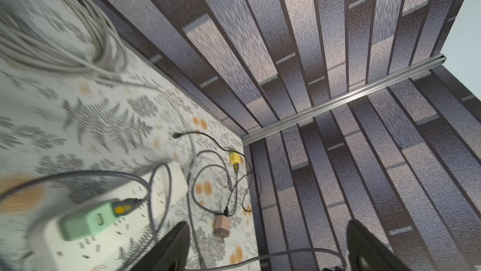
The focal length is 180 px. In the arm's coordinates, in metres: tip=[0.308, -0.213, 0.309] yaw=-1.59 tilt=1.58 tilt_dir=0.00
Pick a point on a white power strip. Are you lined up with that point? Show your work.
White power strip: pixel (64, 259)
Where the gripper would land, going straight down: below the image
Offset right in the image ≈ 0.022 m
Offset up in the image ≈ 0.061 m
Image right, in the arm's axes = (cos(yaw), sin(yaw)) = (cos(-1.59), sin(-1.59)) = (-0.019, -1.000)
Image up, in the arm's axes = (-sin(yaw), cos(yaw)) = (1.000, -0.019)
Move = offset right × image right + offset up × image up = 0.022 × (-0.019, -1.000) + 0.061 × (1.000, -0.019) = (0.061, -0.023) m
New position = tip + move = (0.308, -0.213) + (0.061, -0.023) = (0.369, -0.236) m
Length of the move = √(0.061² + (-0.023)²) = 0.065 m
Lined up (within 0.02 m)? 0.065 ≥ 0.02, so no
